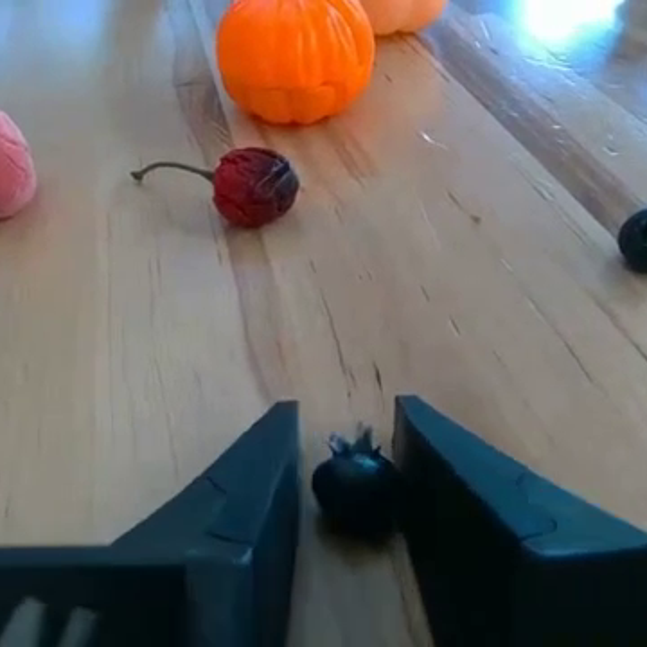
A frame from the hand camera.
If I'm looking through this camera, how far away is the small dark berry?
Roughly 9.7 cm from the viewpoint.

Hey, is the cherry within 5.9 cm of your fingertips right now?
No

